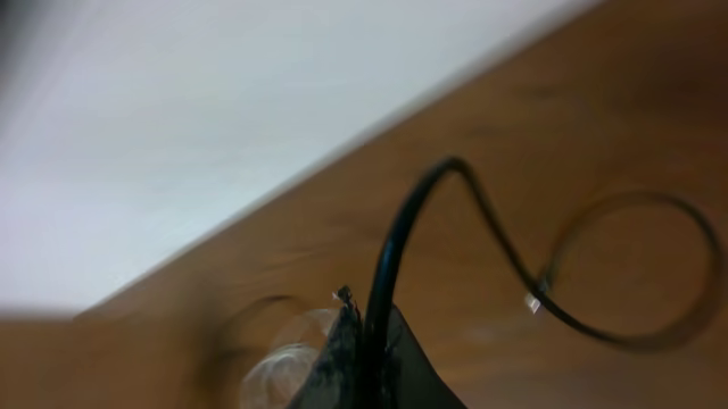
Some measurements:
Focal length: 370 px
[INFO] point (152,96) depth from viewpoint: 0.451 metres
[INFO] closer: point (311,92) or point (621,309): Point (621,309)
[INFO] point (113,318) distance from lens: 0.972 metres
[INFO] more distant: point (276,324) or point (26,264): Point (26,264)
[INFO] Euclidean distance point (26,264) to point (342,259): 0.683 metres
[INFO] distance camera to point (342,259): 0.538 metres
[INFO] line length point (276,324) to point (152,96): 0.370 metres
